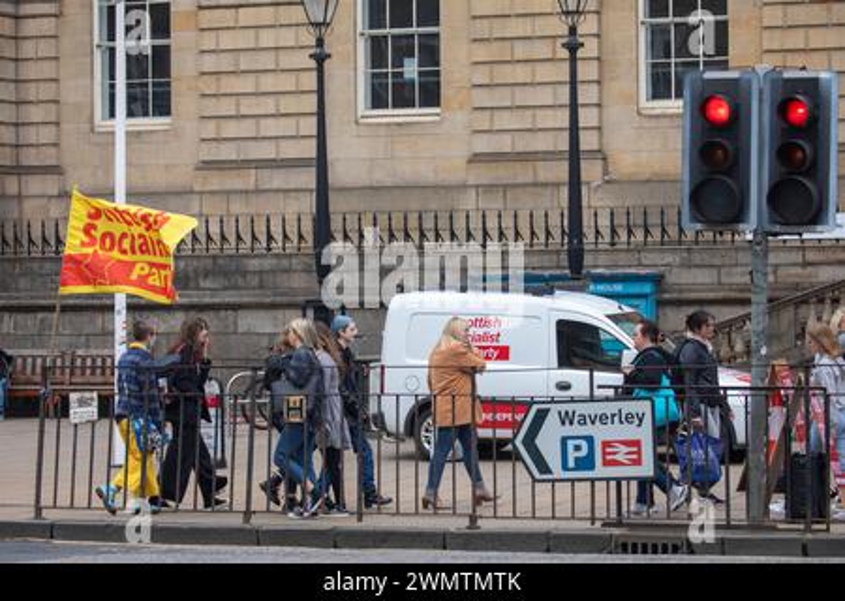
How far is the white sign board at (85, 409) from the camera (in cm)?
2017.2
